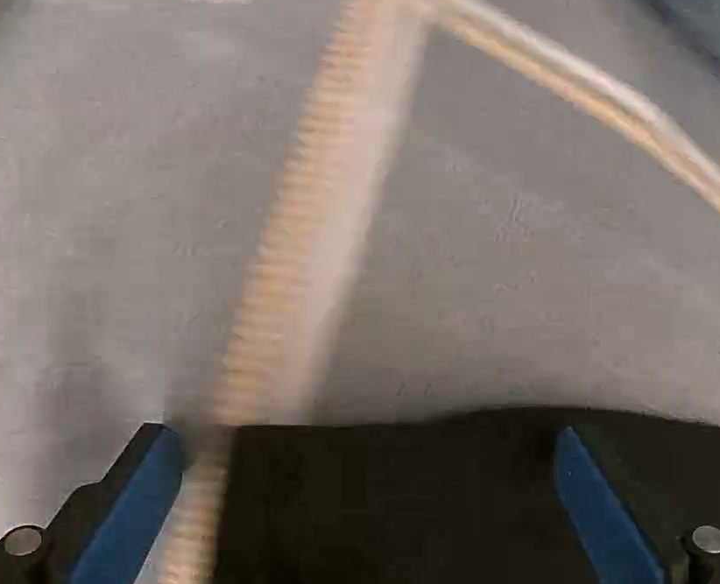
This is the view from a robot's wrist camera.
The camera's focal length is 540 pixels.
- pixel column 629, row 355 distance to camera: 161 mm
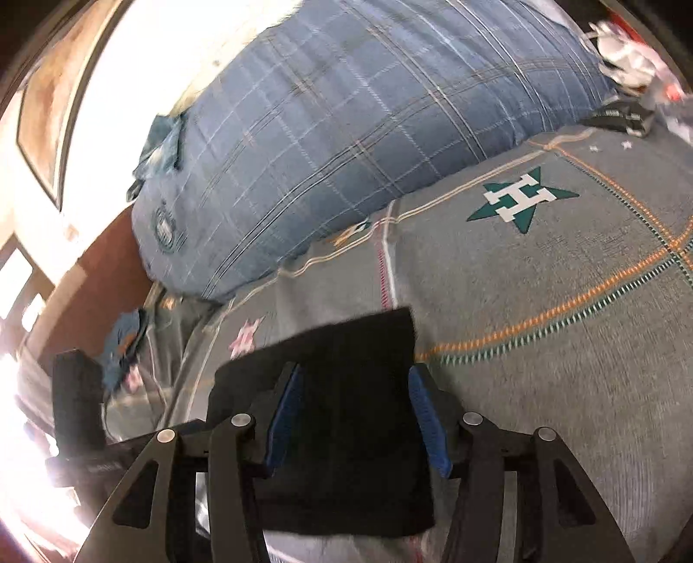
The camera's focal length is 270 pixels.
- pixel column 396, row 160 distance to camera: 371 mm
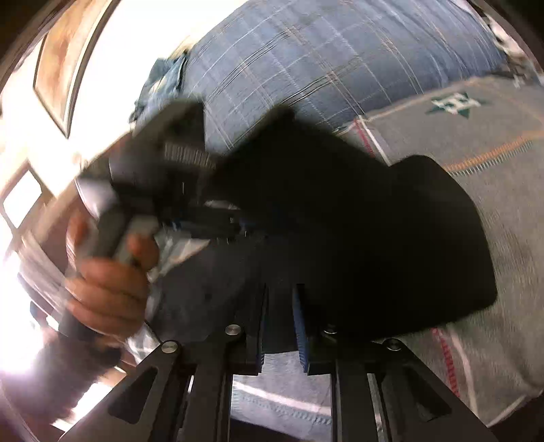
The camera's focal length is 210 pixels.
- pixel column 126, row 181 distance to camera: 87 mm
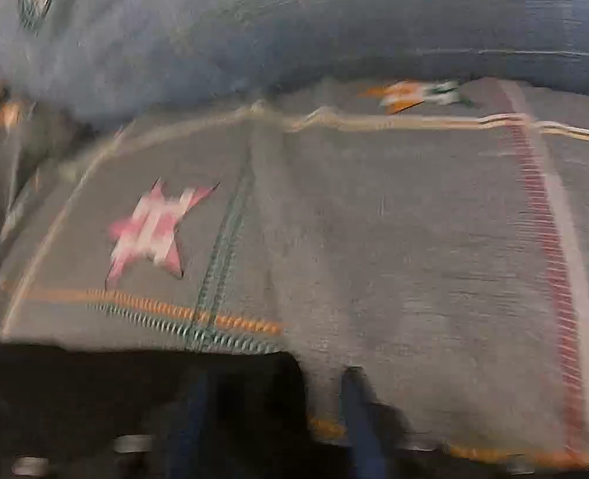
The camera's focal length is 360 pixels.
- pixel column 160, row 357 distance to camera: 160 mm
